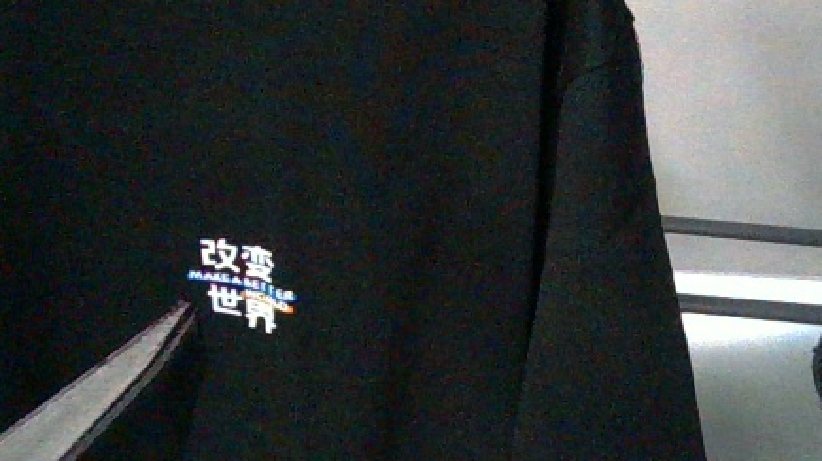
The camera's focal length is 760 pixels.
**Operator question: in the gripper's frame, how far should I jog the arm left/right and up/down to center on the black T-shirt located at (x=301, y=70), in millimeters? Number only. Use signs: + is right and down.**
-55, 24

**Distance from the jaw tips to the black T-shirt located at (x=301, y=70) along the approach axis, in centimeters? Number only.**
16.4

